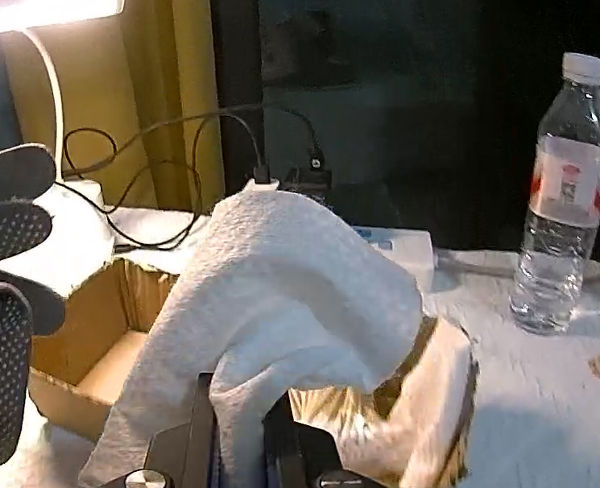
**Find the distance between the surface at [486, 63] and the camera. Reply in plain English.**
Estimated at 82cm.

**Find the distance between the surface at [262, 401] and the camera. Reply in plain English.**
Estimated at 10cm.

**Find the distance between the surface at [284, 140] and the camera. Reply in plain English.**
Estimated at 86cm.

